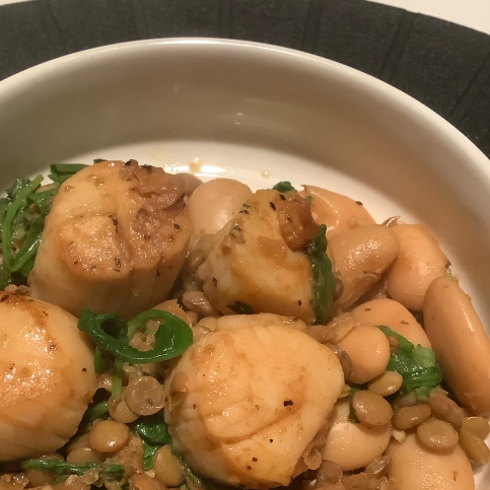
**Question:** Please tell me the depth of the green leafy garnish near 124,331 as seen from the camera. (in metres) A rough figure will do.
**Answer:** 0.17 metres

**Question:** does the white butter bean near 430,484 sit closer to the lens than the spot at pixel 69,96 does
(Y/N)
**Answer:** Y

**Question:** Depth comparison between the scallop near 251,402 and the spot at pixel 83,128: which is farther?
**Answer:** the spot at pixel 83,128

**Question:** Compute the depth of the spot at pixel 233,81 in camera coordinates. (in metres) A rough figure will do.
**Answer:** 0.21 metres

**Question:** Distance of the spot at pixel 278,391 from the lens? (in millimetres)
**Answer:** 156 millimetres

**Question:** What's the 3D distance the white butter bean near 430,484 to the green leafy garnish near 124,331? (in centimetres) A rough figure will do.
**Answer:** 6 centimetres

